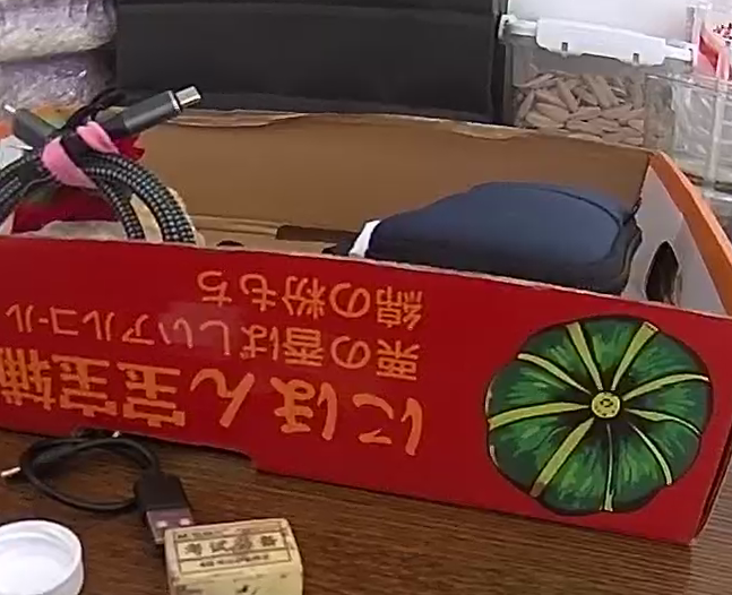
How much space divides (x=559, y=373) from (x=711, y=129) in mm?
324

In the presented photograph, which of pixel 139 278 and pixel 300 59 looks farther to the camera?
pixel 300 59

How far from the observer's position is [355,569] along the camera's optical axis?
20.7cm

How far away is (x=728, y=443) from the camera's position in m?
0.21

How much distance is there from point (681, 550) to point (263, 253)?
0.467 feet

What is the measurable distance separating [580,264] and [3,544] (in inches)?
6.47

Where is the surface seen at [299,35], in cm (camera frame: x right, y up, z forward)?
(-3.9, 17.1, 52.7)

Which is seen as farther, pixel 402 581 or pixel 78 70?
pixel 78 70

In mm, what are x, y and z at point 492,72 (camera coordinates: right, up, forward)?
(79, 140, 502)

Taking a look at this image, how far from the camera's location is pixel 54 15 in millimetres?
552

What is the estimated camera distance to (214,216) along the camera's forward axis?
1.511ft

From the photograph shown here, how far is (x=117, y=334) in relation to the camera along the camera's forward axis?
23.1 cm

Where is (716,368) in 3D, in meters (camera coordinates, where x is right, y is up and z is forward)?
(0.089, -0.014, 0.200)

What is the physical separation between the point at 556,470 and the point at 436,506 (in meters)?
0.04

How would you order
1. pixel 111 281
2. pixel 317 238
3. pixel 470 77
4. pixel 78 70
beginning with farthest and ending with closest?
pixel 78 70, pixel 470 77, pixel 317 238, pixel 111 281

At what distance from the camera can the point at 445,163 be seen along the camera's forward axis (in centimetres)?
42.5

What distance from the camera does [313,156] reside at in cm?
43.7

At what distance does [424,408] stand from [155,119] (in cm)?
13.2

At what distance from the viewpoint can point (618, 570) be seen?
21.2cm

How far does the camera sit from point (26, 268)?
228 millimetres

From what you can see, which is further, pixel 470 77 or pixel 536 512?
pixel 470 77

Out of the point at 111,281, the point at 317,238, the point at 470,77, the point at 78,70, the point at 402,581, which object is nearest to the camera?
the point at 402,581

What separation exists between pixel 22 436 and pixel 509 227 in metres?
0.17
